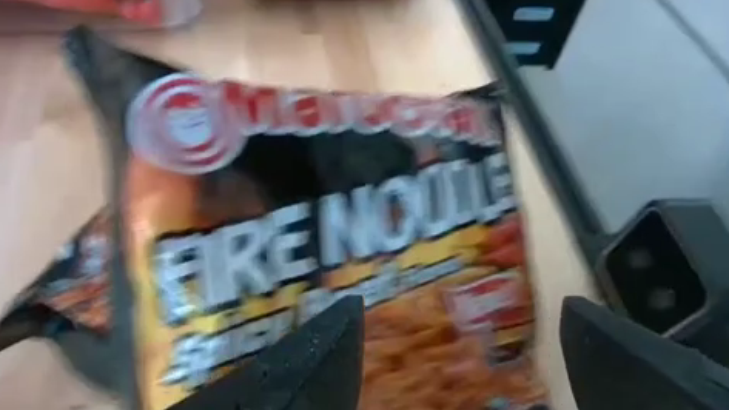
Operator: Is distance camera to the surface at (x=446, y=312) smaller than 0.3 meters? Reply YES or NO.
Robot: YES
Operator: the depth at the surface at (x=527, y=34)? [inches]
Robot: Around 22.0 inches
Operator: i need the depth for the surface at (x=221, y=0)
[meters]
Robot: Around 0.312 meters
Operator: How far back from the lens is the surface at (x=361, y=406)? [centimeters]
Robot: Around 11.8 centimeters
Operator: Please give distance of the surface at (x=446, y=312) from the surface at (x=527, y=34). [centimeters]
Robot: Around 51.5 centimeters
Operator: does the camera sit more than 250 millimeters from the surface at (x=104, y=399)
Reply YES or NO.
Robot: NO
